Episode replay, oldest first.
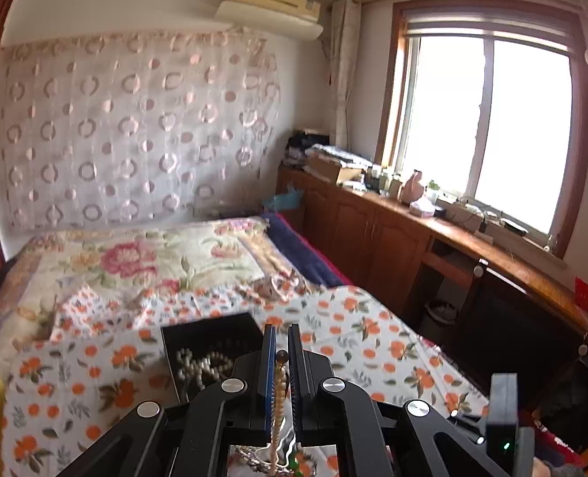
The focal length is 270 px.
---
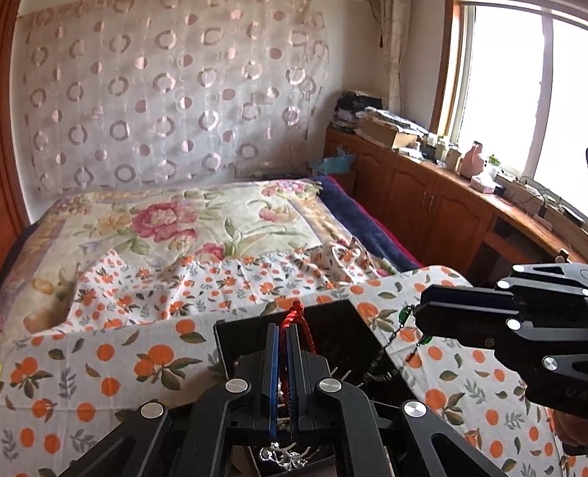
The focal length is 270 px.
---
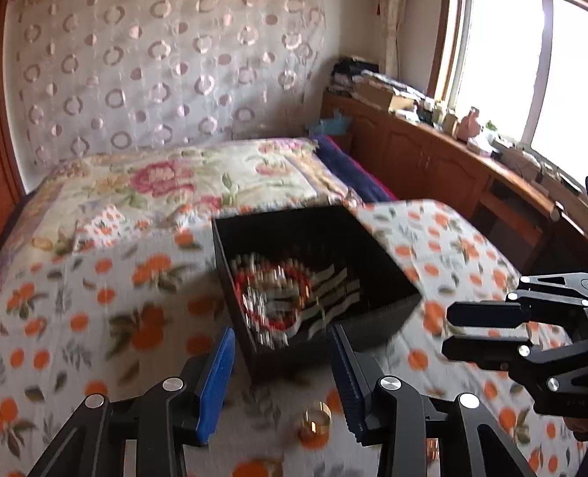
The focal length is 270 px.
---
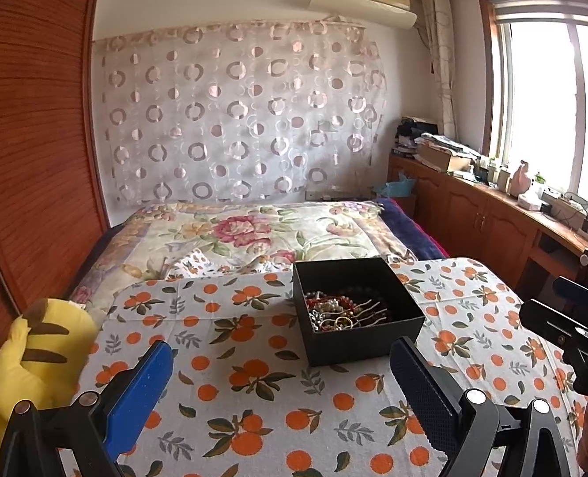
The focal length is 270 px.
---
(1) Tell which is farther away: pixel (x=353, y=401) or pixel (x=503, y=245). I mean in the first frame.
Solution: Pixel (x=503, y=245).
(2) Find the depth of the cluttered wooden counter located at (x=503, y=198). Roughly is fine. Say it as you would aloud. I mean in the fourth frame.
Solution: One hundred seventeen centimetres.
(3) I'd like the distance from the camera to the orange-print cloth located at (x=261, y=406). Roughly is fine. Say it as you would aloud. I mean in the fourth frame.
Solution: Twenty-two centimetres.
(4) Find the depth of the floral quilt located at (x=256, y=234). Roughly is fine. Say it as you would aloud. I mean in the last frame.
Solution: One hundred seventeen centimetres.
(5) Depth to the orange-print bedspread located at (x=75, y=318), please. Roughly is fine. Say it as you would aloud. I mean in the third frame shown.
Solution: Eighteen centimetres.
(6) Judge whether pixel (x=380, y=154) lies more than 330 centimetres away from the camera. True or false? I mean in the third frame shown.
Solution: False.
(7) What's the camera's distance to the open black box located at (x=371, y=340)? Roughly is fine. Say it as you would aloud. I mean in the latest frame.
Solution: Twenty-six centimetres.
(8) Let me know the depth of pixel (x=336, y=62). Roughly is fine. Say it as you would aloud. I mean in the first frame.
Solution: One hundred ninety-two centimetres.
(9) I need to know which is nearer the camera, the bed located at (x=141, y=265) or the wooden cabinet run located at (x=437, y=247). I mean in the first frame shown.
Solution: The bed.
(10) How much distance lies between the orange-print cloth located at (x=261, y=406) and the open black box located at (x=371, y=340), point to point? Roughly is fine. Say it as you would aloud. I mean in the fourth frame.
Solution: Thirteen centimetres.
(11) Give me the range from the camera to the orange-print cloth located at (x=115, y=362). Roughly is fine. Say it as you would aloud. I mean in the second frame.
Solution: Twenty centimetres.
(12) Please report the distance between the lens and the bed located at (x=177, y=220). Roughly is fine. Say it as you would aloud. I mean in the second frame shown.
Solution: Ninety-seven centimetres.
